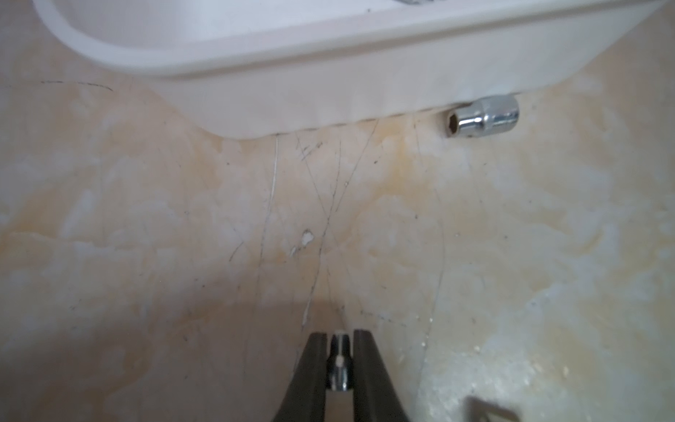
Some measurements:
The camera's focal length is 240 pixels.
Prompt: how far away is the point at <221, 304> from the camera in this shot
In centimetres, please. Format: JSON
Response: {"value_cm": 11.6}

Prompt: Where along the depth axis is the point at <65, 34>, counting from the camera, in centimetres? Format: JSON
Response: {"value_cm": 6.9}

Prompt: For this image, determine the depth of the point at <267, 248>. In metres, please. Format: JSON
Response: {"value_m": 0.121}

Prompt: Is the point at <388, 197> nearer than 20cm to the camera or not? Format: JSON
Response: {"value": true}

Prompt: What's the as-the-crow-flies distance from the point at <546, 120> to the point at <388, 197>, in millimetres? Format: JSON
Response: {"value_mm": 95}

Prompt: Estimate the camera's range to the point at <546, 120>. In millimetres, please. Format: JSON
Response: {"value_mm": 130}

